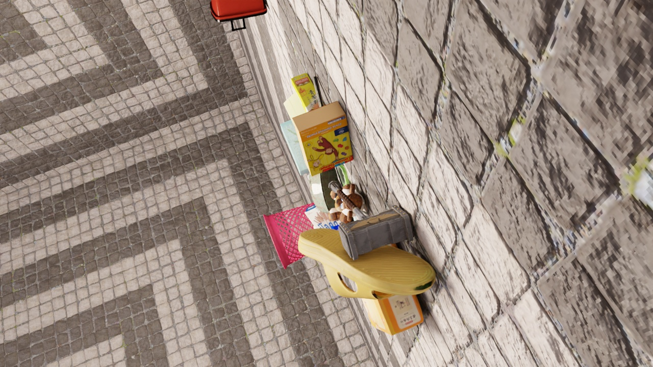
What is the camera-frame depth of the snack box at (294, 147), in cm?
146.7
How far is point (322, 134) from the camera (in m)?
0.858
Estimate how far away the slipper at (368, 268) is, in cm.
72.4
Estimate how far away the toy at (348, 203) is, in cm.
98.1
